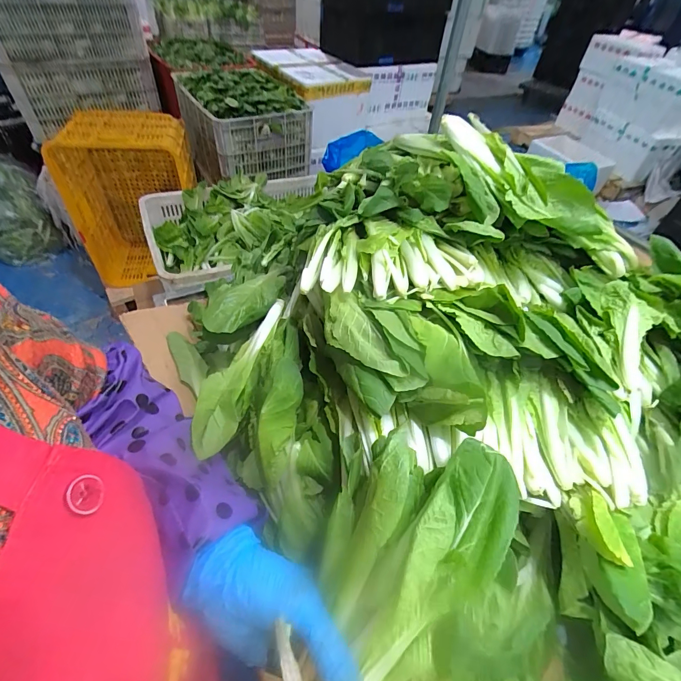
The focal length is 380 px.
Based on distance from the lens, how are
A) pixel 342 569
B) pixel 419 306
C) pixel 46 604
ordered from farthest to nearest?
1. pixel 419 306
2. pixel 342 569
3. pixel 46 604

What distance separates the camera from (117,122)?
1.194 meters

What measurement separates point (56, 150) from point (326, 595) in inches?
55.91

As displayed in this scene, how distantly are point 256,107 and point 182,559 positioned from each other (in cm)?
137.1

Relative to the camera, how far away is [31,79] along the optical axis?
1.375m

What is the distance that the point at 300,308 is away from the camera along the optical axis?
1.583 ft

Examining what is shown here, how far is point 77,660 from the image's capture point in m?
0.166

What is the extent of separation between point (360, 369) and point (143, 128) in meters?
1.265

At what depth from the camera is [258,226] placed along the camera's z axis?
942 millimetres

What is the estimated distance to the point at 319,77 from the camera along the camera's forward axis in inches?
58.68

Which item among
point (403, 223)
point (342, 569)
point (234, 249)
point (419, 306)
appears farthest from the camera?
point (234, 249)

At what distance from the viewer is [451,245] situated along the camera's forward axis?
1.343ft

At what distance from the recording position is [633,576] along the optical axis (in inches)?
12.27

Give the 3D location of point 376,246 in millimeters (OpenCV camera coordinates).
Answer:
(38, -97, 389)

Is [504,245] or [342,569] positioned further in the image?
[504,245]

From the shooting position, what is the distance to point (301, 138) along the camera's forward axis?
4.629 feet

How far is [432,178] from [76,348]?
14.92 inches

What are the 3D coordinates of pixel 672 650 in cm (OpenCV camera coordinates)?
(29.5, 27.6, 33.4)

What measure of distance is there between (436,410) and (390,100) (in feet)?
6.477

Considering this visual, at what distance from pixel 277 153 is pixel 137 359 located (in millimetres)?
1220

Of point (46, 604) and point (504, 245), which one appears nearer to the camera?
point (46, 604)

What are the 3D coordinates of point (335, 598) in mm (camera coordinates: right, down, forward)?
(-3, 168, 245)

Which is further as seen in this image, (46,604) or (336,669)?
(336,669)
